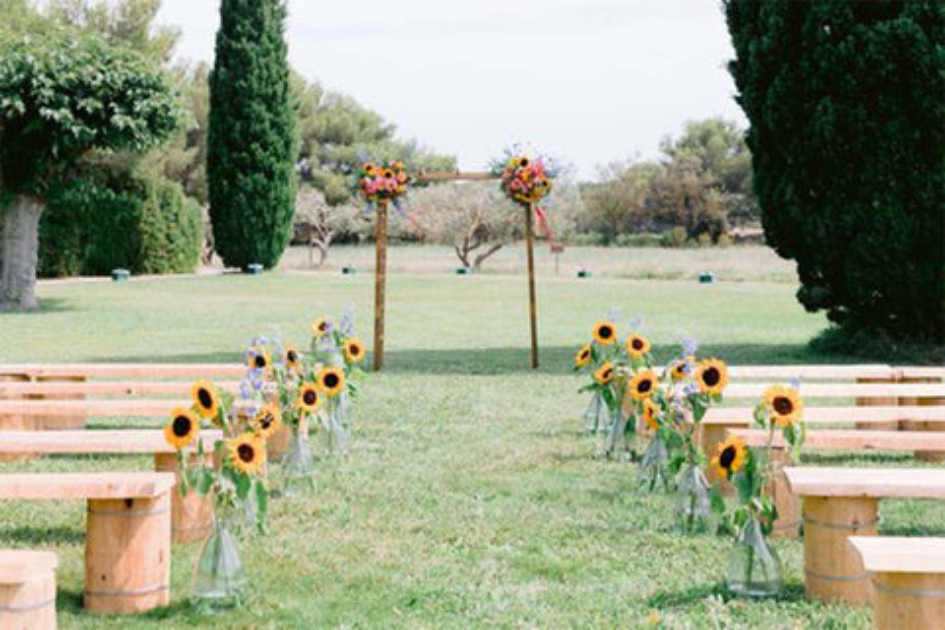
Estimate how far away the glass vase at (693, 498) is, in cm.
470.3
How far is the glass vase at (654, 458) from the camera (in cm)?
535.2
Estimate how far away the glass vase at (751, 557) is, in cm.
381.1
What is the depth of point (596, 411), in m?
7.18
